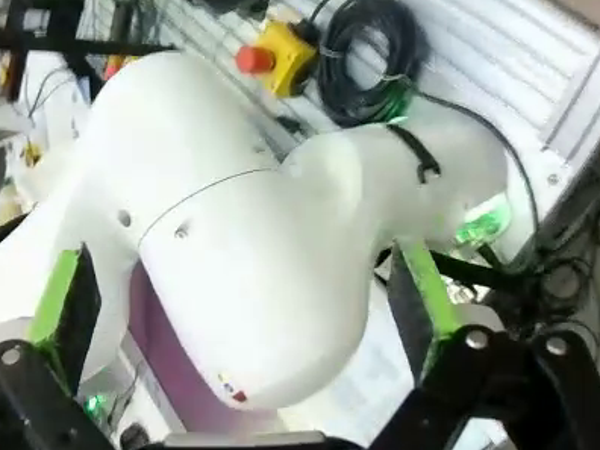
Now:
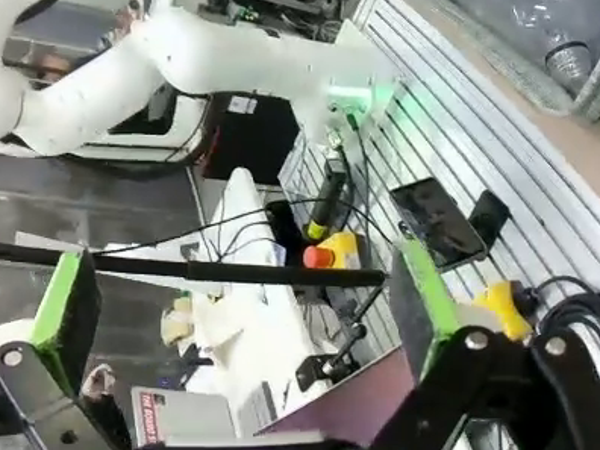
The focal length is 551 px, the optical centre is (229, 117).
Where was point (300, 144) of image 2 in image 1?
[90, 3]
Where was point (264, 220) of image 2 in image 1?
[64, 65]
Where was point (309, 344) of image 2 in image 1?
hidden
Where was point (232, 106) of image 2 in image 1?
[27, 21]
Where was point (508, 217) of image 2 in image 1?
out of view
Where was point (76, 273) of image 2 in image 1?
on the gripper
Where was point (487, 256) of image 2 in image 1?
[265, 15]
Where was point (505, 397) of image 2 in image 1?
on the gripper
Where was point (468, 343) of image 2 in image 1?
on the gripper
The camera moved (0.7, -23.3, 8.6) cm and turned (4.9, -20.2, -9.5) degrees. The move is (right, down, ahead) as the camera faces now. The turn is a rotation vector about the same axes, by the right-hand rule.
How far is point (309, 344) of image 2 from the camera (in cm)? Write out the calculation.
Same point in image 1: hidden, so can't triangulate
Estimated depth: about 85.0 cm
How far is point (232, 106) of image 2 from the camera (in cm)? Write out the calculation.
Same point in image 1: (27, 21)
Lens distortion: too large to triangulate
Estimated depth: about 227.3 cm
